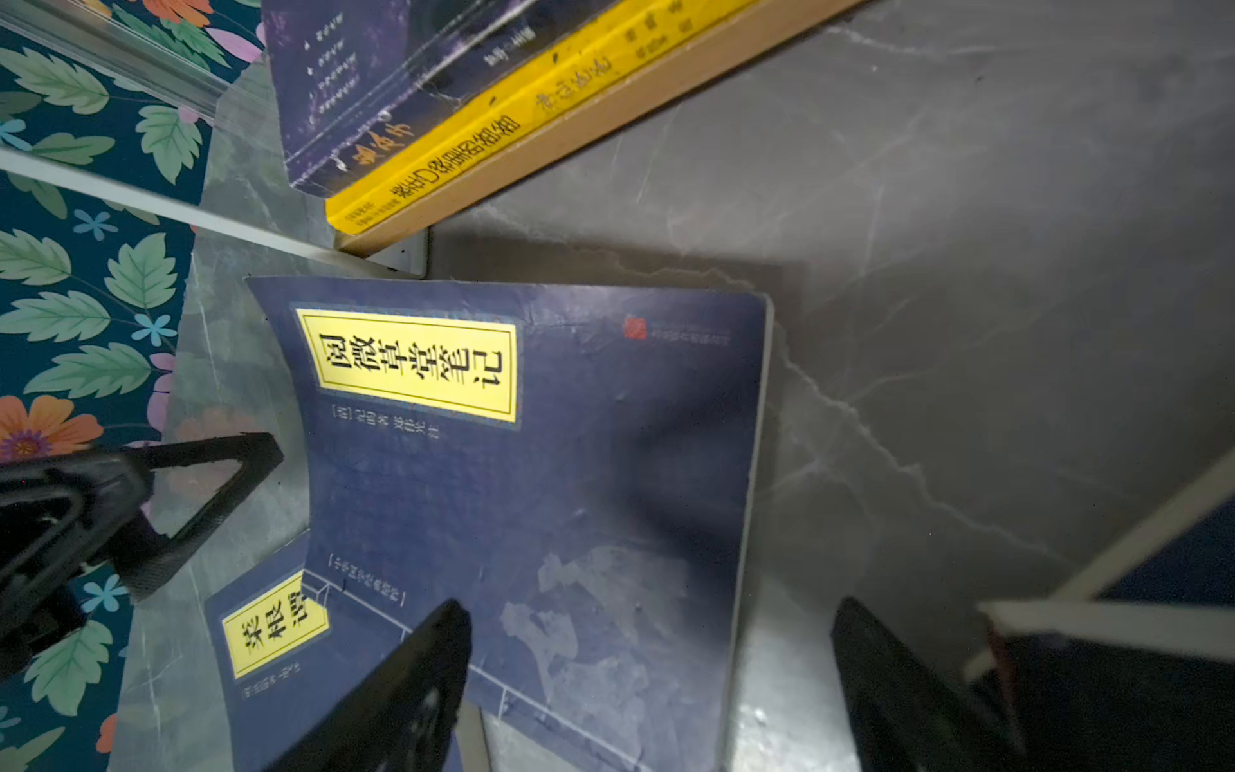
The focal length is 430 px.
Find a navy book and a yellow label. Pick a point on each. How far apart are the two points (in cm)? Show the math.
Navy book: at (534, 424), depth ≈ 13.7 cm
Yellow label: at (422, 360), depth ≈ 15.2 cm
Difference in the image plane ≈ 4.7 cm
Depth difference = 15.2 - 13.7 = 1.5 cm
Straight-line distance = sqrt(difference in the image plane^2 + depth difference^2) = sqrt(4.7^2 + 1.5^2) = 4.9 cm
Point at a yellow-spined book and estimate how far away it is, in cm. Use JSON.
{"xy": [637, 30], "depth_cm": 9.9}
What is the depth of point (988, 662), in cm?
9.0
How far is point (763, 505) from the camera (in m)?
0.12
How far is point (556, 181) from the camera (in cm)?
17.4
